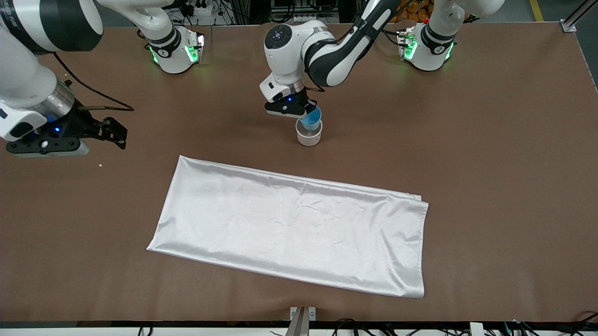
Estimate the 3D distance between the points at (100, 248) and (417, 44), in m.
1.365
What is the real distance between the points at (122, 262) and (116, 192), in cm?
24.9
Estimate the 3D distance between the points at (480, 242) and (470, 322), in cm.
25.2
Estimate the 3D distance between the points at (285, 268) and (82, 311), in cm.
65.0
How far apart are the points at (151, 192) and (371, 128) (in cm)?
84.0
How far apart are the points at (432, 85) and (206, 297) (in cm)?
113.6
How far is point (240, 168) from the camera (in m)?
1.105
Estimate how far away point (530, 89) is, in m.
1.225
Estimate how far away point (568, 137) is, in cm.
114.7
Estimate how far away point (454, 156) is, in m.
1.124
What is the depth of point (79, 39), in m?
0.488
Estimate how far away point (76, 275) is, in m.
1.011
